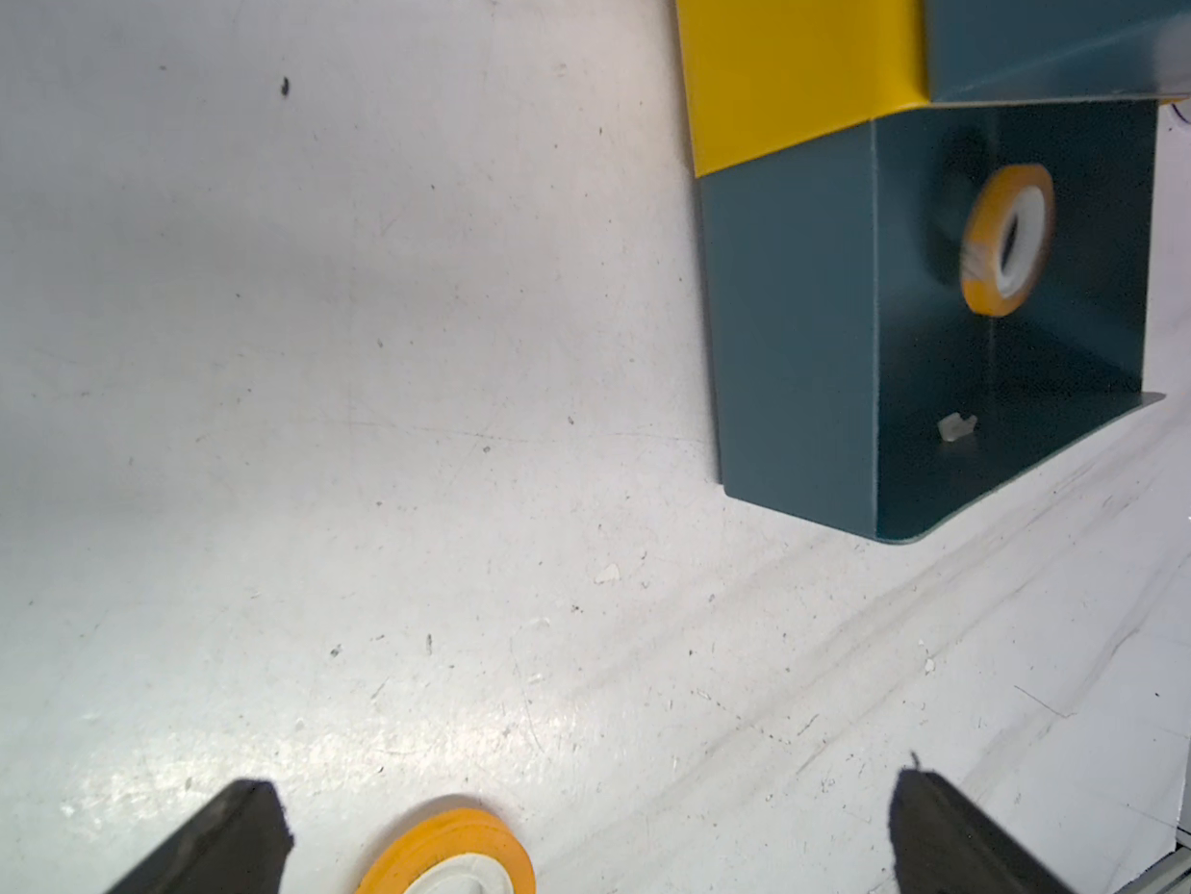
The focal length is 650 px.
- With the gripper opened to 70 mm, will the orange-yellow tape roll @ x=1012, y=212 fit between the fingers? (Y/N)
- Y.
